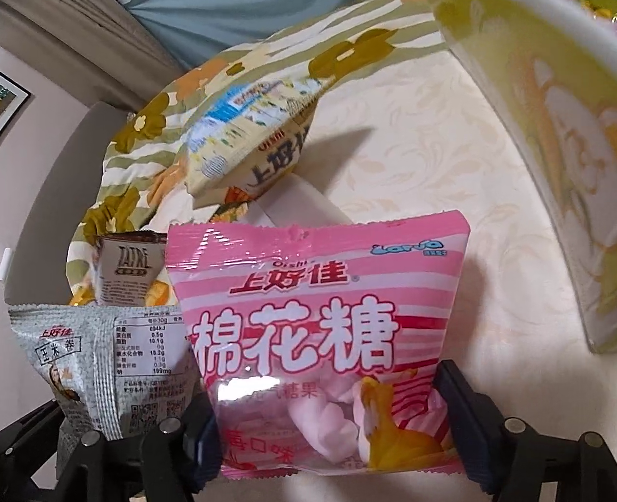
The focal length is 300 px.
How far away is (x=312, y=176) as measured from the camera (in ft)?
0.725

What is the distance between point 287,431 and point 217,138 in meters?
0.155

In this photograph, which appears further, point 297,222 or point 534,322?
point 297,222

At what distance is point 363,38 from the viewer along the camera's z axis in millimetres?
589

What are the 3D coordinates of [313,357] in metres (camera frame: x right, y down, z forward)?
(0.001, 0.030, 0.082)

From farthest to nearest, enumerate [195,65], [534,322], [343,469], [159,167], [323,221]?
[195,65], [159,167], [323,221], [534,322], [343,469]

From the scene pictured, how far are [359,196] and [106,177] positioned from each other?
1.042 metres

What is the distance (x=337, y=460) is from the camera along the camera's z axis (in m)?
0.076

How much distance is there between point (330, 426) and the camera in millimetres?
77

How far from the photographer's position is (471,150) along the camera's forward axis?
0.161 meters

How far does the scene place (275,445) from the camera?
0.259ft

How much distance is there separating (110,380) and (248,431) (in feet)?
0.229

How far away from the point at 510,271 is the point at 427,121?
0.392 ft

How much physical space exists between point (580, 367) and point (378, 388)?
0.108 metres

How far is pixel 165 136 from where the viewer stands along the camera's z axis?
940mm

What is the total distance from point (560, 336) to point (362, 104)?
0.219 metres

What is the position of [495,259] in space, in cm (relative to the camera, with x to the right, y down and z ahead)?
(9.6, 0.2, 13.3)

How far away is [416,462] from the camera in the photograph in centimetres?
7.1

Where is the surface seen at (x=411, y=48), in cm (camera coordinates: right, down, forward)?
(9.3, -20.5, 23.5)

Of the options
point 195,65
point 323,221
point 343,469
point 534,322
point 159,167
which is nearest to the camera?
point 343,469

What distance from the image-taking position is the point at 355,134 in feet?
0.709

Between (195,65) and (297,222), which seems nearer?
(297,222)

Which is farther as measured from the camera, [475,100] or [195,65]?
[195,65]
